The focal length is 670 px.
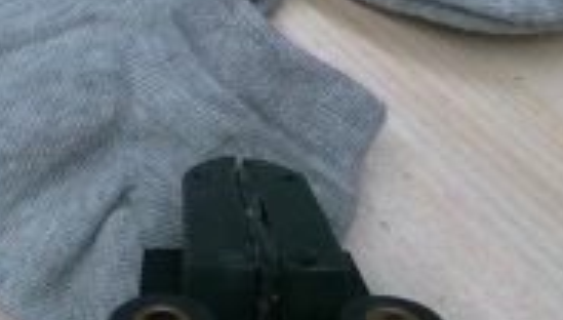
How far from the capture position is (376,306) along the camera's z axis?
7.2 centimetres

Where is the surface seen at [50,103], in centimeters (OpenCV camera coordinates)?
(-3.6, -0.9, 9.9)

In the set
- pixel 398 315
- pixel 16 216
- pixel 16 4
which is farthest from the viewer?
pixel 16 4

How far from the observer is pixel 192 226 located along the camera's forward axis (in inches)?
3.11

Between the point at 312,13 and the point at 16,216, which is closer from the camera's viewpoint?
the point at 16,216

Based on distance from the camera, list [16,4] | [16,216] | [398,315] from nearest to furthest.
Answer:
[398,315], [16,216], [16,4]

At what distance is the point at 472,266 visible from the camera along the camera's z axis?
118 mm

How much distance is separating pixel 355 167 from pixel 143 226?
0.111 feet

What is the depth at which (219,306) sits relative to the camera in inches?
2.89

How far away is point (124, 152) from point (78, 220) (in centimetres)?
1.3

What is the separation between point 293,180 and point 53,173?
3.6 cm

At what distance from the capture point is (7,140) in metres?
0.10

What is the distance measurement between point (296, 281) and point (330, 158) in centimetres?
3.2

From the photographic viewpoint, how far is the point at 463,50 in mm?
138

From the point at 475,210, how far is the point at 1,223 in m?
0.08

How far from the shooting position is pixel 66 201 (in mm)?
95

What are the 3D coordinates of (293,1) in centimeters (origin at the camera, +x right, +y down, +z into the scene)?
(0.2, -3.3, 14.0)

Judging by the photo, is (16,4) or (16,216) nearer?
(16,216)

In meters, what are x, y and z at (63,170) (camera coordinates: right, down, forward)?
(-0.033, 0.002, 0.097)

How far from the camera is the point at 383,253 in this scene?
0.12 metres

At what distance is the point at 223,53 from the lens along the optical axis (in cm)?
10.8

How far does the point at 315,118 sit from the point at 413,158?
1.24 inches

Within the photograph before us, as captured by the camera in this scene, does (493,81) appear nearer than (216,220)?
No
